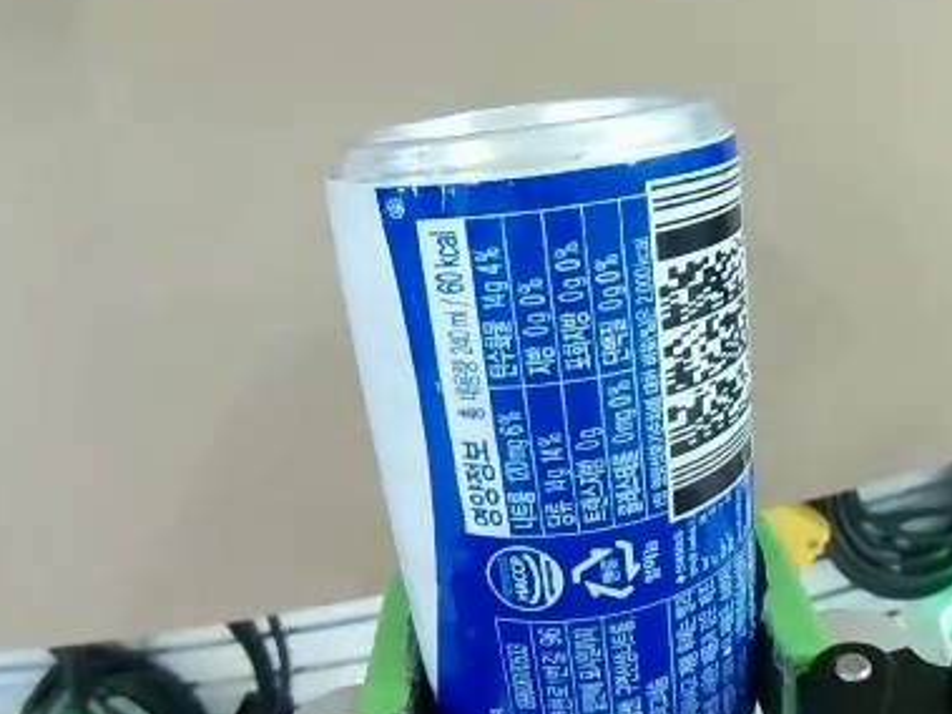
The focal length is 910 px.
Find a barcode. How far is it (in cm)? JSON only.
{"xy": [699, 255], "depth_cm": 10.3}
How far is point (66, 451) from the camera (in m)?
0.416
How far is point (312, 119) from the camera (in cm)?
39.7
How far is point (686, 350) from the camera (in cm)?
10.4
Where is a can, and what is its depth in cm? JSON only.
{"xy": [543, 260], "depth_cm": 9.7}
